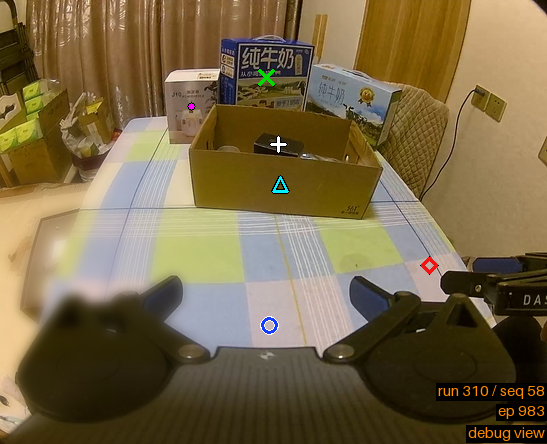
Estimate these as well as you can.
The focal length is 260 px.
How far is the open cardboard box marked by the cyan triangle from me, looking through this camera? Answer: Somewhere near 0.438 m.
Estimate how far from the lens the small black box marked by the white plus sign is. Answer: It's 0.425 m away.
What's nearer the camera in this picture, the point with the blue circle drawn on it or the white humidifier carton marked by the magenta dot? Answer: Looks like the point with the blue circle drawn on it.
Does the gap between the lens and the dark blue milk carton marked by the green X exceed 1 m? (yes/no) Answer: no
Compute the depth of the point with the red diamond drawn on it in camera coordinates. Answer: Around 0.420 m.
